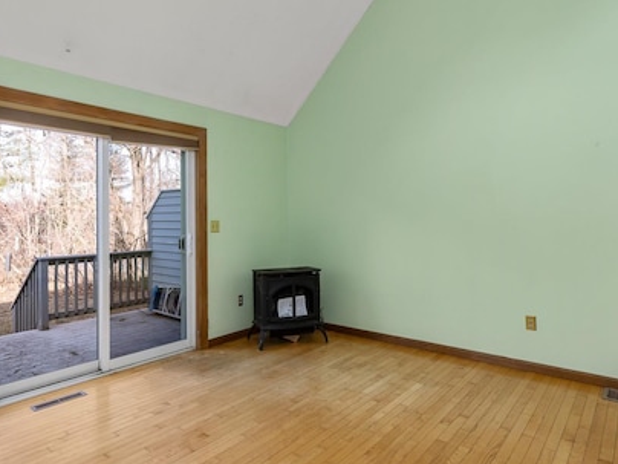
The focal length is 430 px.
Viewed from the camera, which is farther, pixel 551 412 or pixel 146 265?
pixel 146 265

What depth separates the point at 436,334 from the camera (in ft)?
13.6

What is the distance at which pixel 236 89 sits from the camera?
163 inches

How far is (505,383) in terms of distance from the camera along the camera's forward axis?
347 cm

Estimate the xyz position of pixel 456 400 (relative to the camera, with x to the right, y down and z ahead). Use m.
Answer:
(1.00, 1.16, 3.15)

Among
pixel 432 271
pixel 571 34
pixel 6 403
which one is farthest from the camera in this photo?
pixel 432 271

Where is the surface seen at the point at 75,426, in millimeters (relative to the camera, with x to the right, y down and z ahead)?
(-1448, 1197, 2575)

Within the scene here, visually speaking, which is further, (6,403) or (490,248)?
(490,248)

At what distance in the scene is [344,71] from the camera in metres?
4.56

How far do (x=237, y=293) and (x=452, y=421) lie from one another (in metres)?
2.39

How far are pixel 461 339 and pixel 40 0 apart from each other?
413 cm

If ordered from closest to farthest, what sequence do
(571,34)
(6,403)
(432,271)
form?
(6,403), (571,34), (432,271)

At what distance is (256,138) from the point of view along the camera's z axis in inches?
183

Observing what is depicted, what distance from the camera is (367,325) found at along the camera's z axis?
4556mm

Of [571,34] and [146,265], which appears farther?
[146,265]

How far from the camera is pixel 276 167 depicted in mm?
4930

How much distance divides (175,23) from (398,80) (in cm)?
216

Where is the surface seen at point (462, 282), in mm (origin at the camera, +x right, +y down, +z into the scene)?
(1323, 436, 3976)

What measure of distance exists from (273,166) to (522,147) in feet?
8.06

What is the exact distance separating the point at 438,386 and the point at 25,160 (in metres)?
3.62

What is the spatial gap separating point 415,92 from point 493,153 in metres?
0.92

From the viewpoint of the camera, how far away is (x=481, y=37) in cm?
378

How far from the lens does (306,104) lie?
16.0 feet
